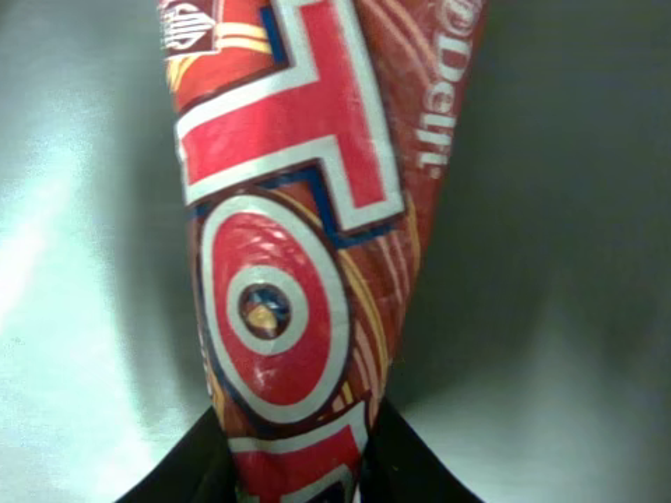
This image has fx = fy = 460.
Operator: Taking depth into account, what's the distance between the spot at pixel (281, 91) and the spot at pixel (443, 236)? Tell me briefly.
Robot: 4.5cm
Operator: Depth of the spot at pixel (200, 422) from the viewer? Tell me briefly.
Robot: Estimated at 7.4cm.
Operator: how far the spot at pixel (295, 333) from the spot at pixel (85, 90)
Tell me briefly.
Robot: approx 5.4cm
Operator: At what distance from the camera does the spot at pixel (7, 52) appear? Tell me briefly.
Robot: The spot at pixel (7, 52) sits about 6.5cm away.
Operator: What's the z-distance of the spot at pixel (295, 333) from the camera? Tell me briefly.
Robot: Looks like 6.4cm.
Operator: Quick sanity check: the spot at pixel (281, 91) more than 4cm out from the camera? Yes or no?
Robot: yes
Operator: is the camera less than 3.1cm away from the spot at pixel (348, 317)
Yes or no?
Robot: no
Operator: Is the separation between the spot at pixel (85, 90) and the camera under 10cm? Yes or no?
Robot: yes
